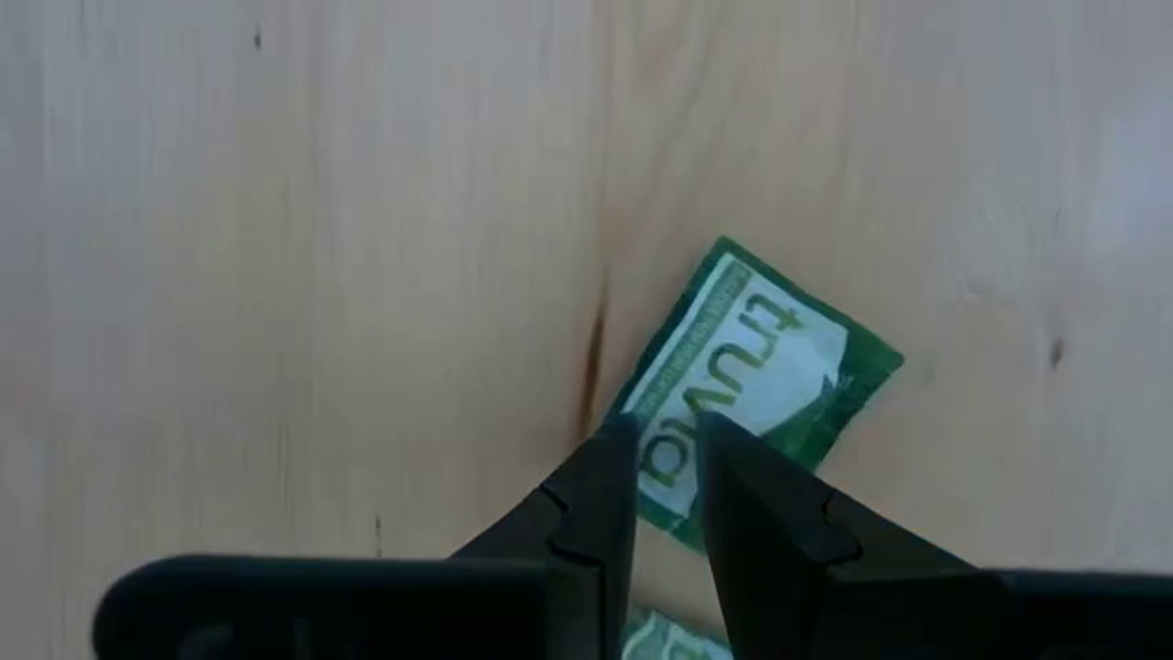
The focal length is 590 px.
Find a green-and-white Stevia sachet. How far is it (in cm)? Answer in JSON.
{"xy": [756, 356], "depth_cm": 10.7}
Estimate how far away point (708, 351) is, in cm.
10.7
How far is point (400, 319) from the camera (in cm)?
10.9
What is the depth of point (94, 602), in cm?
11.0
